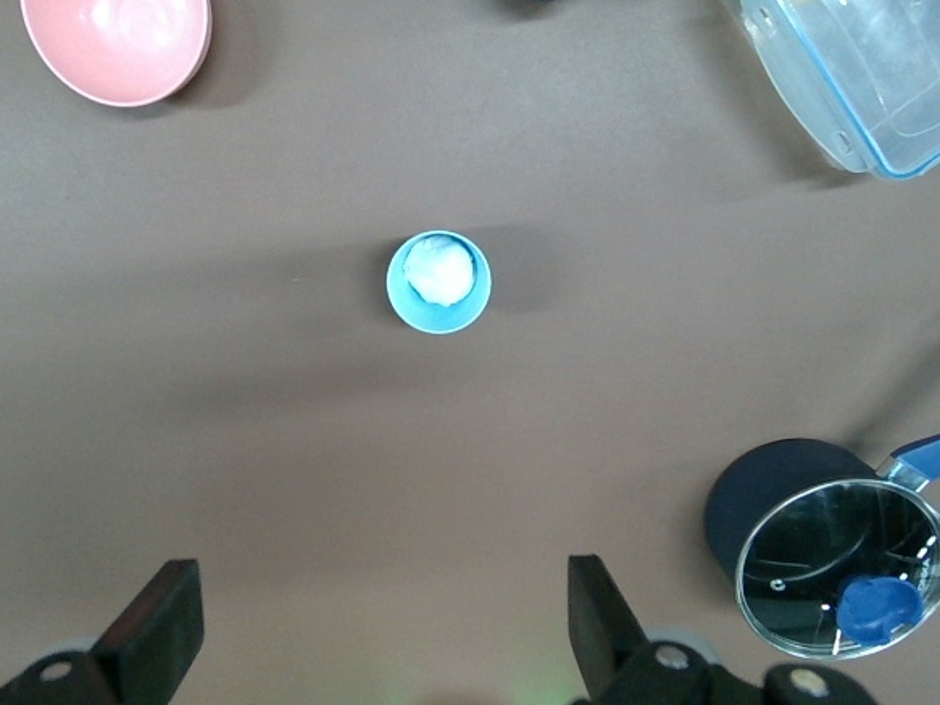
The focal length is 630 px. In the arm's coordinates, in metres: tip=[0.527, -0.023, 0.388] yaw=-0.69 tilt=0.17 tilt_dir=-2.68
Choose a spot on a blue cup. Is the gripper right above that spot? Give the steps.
Blue cup: at (432, 318)
Where the gripper would land: (440, 290)
Offset right in the image: about -0.006 m
Offset up in the image: about -0.021 m
Image right, in the arm's axes = (cos(yaw), sin(yaw)) = (cos(-0.69), sin(-0.69)) = (0.771, -0.637)
Image up, in the arm's axes = (-sin(yaw), cos(yaw)) = (0.637, 0.771)
Move = offset right * image right + offset up * image up = -0.006 * (0.771, -0.637) + (-0.021) * (0.637, 0.771) = (-0.018, -0.012) m
Goal = tip + move = (0.527, -0.023) + (-0.018, -0.012) = (0.509, -0.035) m
Length of the move = sqrt((-0.018)^2 + (-0.012)^2) = 0.022 m
Lined up (within 0.02 m)? 0.022 >= 0.02, so no
